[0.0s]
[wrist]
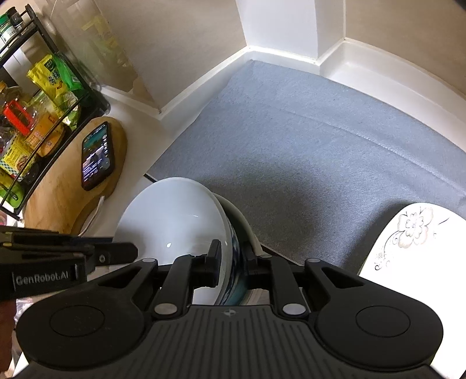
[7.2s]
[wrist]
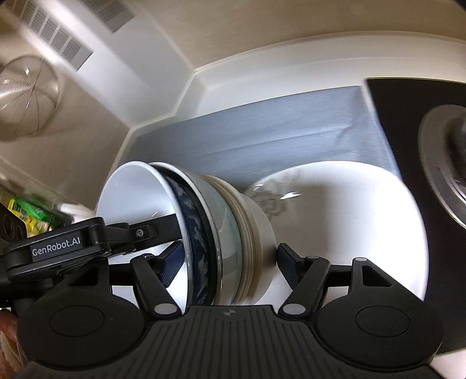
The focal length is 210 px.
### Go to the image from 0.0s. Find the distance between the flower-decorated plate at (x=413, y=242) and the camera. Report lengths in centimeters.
16.3 centimetres.

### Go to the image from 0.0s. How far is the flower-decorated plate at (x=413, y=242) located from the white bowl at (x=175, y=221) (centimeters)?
23.8 centimetres.

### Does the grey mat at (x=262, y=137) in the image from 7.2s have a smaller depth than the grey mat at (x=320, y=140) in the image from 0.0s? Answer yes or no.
No.

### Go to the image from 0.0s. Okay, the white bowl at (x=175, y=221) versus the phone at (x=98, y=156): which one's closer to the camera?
The white bowl.

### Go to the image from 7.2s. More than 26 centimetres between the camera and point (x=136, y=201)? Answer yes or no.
No.

